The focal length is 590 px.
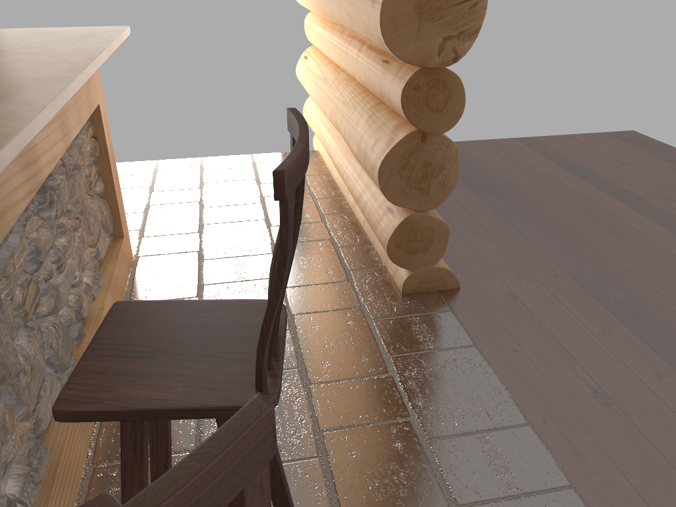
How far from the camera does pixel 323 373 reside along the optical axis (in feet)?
8.26

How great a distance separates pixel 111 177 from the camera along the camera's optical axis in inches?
122

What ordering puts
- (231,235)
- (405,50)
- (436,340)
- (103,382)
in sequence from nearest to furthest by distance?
(103,382) → (405,50) → (436,340) → (231,235)

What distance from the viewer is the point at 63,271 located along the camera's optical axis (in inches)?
86.8

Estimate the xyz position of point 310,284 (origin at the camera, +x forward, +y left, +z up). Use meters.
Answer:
(3.19, 0.15, -0.17)

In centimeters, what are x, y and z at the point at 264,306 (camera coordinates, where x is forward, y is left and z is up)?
(141, 18, -13)

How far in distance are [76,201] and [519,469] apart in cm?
207

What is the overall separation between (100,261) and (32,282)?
1.00 meters

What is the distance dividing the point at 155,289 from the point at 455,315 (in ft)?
5.23

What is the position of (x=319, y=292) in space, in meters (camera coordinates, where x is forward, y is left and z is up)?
(3.12, 0.10, -0.21)

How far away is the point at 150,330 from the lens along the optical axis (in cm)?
132

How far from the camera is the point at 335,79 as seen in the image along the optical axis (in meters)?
4.00

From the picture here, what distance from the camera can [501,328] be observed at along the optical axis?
9.25 feet

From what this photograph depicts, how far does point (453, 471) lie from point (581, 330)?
3.76 feet

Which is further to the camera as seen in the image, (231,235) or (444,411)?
(231,235)

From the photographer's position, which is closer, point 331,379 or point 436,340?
point 331,379

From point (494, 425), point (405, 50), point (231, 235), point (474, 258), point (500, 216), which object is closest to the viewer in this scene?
point (494, 425)

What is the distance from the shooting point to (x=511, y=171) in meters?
4.83

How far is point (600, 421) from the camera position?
226cm

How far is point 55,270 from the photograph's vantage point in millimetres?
2167

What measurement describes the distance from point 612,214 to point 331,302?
224 cm

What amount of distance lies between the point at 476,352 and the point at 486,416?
16.5 inches
